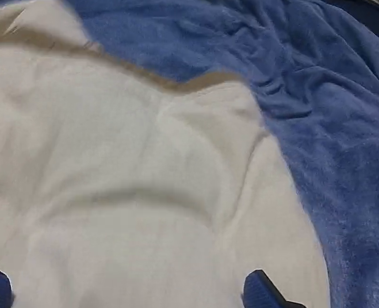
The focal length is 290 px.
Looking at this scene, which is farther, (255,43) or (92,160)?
(255,43)

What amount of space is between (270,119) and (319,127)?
0.257 ft

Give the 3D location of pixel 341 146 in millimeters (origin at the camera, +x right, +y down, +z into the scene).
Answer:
(214, -17, 371)

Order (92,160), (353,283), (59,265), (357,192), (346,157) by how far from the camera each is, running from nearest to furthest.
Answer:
(59,265) → (92,160) → (353,283) → (357,192) → (346,157)

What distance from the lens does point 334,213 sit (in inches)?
11.18

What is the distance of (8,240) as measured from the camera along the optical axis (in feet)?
0.397

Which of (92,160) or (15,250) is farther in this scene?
(92,160)

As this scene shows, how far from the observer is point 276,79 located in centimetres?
59.2

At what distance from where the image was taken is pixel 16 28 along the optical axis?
10.25 inches

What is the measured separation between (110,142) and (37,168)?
0.052 metres

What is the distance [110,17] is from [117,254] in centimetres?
65.9

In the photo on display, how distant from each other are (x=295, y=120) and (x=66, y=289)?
44.0 cm

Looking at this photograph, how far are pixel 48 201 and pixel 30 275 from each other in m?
0.048

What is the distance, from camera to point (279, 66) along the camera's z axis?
1.986 ft

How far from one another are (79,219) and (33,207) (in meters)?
0.028

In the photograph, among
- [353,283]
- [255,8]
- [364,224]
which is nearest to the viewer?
[353,283]

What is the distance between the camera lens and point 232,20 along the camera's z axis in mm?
734

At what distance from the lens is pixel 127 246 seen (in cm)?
13.4

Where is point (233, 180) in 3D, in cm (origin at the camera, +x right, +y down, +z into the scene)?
(2.9, 1.7, 19.3)

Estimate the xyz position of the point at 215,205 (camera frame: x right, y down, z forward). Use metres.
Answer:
(0.015, 0.030, 0.172)

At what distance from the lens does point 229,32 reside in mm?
718

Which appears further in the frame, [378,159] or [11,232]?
[378,159]

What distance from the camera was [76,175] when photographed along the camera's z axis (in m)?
0.161
